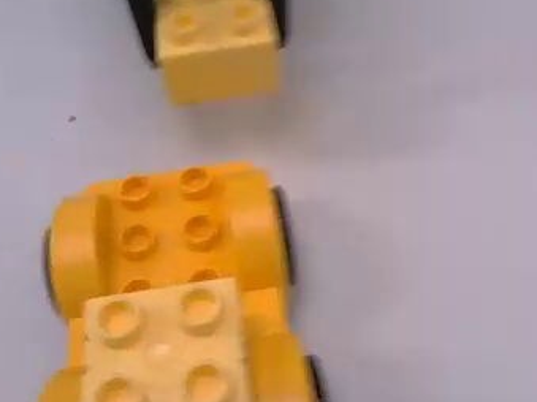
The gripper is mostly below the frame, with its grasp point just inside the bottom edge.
Along the tool axis, the yellow block seen at (216,27) sits beyond the tool tip by 10.4 cm.
The side of the gripper that the yellow block seen at (216,27) is on is the left.
